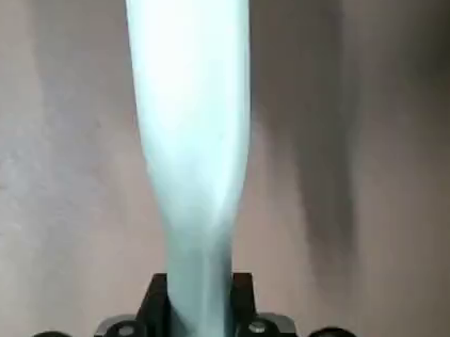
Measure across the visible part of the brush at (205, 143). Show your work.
Physical span ≈ 3.0 cm
Edges: (141, 145), (248, 143)
Span in pixels = √((248 − 141)² + (145 − 143)²) = 107 px
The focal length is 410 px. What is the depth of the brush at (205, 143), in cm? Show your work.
Depth = focal length × physical span ÷ span in pixels = 410 × 3.0 ÷ 107 = 11.5 cm
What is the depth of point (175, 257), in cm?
12.2
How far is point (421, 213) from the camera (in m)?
0.248
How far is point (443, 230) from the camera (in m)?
0.251
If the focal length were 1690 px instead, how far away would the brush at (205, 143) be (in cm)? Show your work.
Depth = focal length × physical span ÷ span in pixels = 1690 × 3.0 ÷ 107 = 47.4 cm
